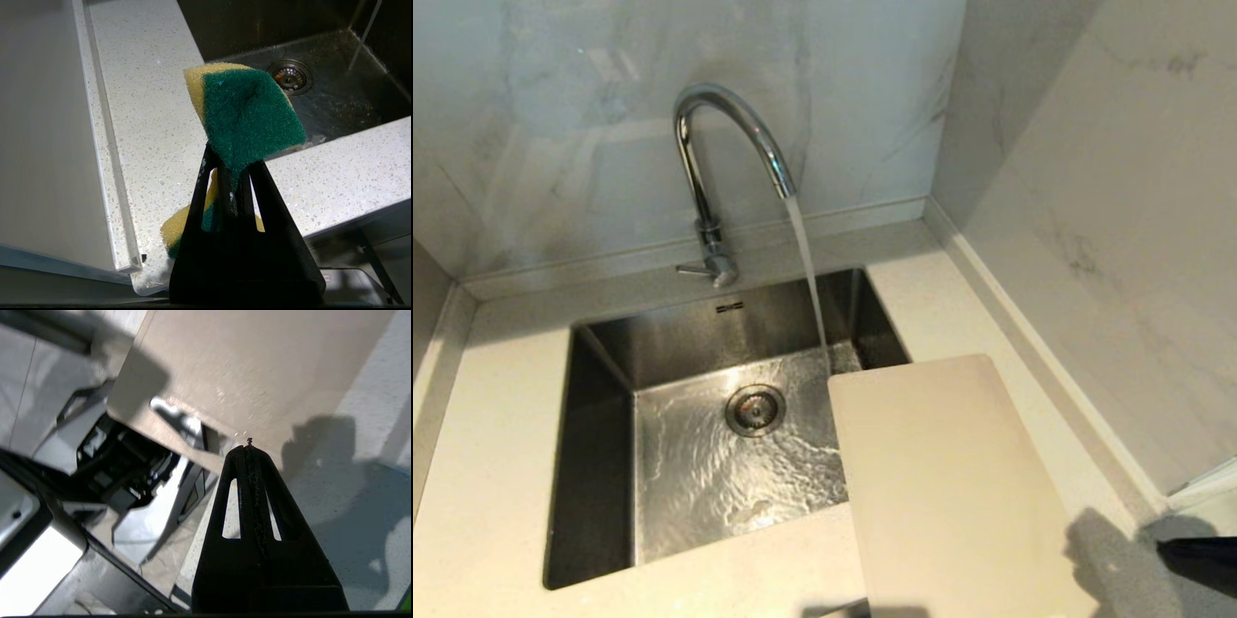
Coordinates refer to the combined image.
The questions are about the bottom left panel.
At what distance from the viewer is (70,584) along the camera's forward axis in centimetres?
35.1

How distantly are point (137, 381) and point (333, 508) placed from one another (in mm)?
295

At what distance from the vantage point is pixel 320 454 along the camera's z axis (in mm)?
333

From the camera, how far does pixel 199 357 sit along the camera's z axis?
13.03 inches

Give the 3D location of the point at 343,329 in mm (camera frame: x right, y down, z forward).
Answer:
(157, -153, 301)

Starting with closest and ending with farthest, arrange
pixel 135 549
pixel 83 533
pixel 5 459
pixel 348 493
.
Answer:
pixel 348 493, pixel 83 533, pixel 5 459, pixel 135 549

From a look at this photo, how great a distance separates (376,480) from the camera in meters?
0.328

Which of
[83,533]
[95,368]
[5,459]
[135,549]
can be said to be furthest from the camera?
[95,368]

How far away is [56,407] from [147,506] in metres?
0.793

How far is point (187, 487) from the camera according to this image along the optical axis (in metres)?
1.075

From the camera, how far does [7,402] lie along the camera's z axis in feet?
4.690

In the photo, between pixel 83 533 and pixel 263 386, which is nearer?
pixel 263 386

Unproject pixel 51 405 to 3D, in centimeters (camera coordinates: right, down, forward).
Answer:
(-78.0, -29.6, 142.8)

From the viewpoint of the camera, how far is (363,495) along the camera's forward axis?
13.14 inches

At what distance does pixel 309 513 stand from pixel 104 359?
128.1cm

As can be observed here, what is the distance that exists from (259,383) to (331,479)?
150 millimetres

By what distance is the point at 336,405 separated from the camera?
318 mm

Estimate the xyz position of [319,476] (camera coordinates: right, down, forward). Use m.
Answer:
(0.144, 0.016, 0.338)

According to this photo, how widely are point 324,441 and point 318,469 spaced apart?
3.6 centimetres

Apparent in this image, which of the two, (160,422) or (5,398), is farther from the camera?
(5,398)

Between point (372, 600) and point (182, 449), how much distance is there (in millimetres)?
325

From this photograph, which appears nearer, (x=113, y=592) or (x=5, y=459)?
(x=113, y=592)

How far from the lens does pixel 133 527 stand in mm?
1068
